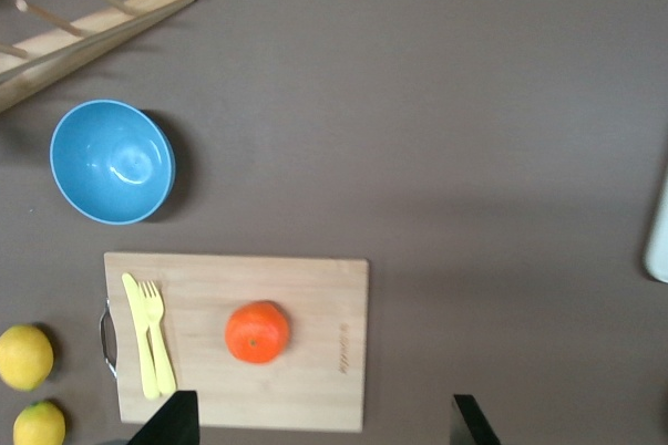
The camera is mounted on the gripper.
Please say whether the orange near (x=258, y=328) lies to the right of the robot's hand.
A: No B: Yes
A
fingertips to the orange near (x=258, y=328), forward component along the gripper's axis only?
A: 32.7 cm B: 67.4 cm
A
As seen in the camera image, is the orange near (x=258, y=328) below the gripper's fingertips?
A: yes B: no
B
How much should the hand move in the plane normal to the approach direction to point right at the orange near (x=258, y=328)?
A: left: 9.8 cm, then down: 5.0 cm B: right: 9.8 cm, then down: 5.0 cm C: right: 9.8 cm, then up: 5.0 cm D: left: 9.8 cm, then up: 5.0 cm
A
